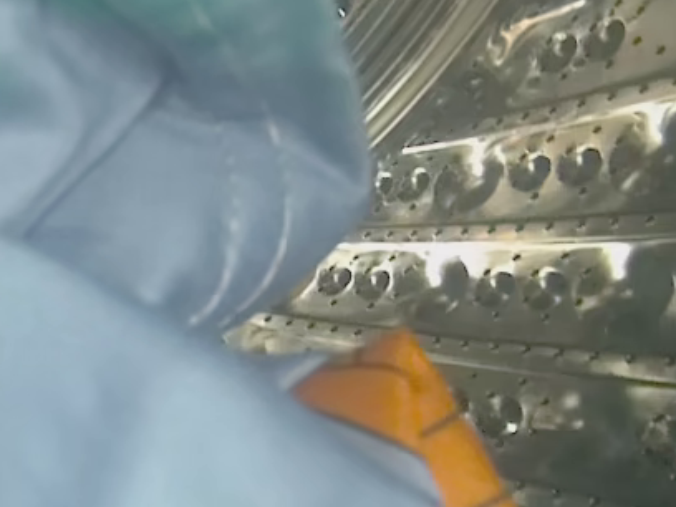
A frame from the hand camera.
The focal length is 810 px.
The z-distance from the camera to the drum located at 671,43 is 29.6 centimetres.
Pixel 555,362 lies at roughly 27.9 centimetres from the camera.
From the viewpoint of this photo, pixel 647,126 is 29.4 centimetres away.
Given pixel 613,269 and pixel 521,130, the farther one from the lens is pixel 521,130.
